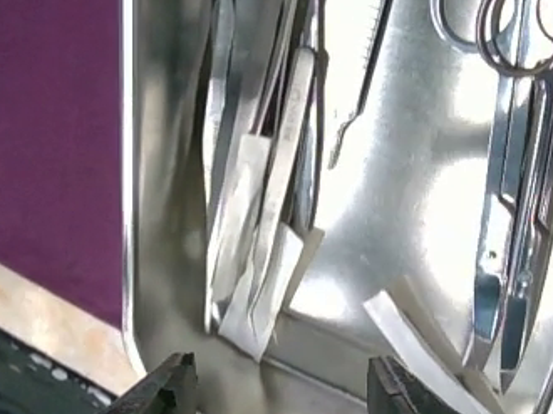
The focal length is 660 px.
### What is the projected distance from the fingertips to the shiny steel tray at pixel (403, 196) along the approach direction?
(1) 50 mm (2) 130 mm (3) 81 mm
3

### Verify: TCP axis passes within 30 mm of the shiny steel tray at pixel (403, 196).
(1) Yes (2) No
2

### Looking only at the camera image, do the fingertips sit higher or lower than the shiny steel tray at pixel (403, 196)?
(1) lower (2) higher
1

